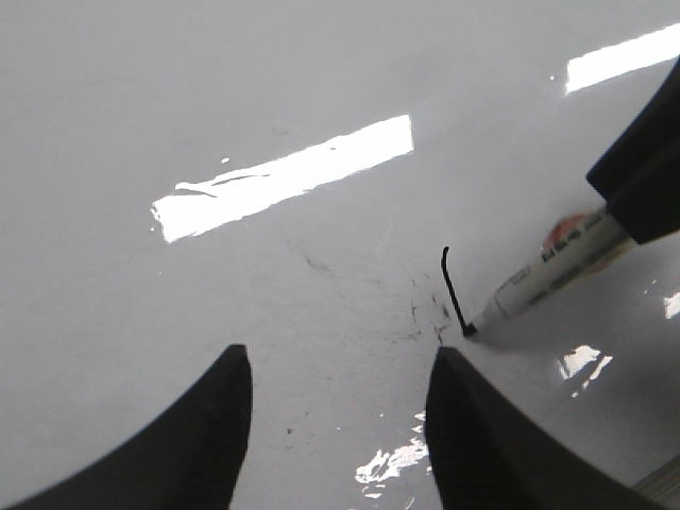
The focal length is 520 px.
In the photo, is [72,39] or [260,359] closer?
[260,359]

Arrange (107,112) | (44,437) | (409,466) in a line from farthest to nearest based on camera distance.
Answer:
(107,112), (409,466), (44,437)

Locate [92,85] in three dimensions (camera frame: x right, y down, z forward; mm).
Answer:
(-117, -70, 251)

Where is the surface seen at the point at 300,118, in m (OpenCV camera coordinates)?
(-0.021, -0.059, 0.269)

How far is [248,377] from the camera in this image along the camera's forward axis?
0.108 meters

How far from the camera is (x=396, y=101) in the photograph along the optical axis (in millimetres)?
285

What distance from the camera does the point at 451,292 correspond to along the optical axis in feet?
0.823

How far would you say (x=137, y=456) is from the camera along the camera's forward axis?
7.1 cm

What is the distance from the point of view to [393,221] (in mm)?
258

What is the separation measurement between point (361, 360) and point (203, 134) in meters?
0.131

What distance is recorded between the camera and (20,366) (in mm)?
204

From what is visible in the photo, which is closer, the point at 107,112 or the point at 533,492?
the point at 533,492

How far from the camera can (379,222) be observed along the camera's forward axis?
0.842ft

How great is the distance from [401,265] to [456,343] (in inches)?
1.73

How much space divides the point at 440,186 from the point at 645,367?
13.2 cm

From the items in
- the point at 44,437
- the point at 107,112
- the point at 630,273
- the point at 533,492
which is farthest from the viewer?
the point at 630,273

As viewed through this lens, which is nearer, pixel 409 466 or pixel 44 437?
pixel 44 437

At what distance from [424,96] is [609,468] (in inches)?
7.97

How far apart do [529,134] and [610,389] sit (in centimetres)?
13.9

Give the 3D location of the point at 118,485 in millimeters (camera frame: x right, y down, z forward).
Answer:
(-27, 31, 64)

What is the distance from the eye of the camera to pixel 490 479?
77mm

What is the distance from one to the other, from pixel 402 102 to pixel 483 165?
56 millimetres

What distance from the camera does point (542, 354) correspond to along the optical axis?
0.817ft
